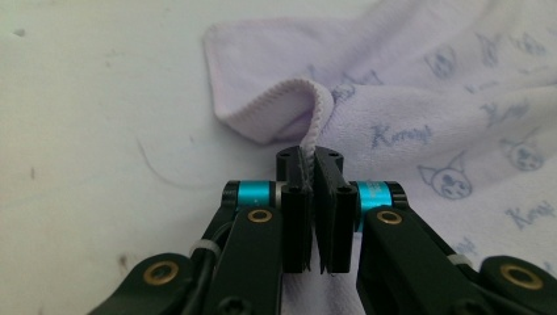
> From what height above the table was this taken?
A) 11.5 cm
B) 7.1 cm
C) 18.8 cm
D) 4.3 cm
A
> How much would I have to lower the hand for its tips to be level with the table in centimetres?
1.8 cm
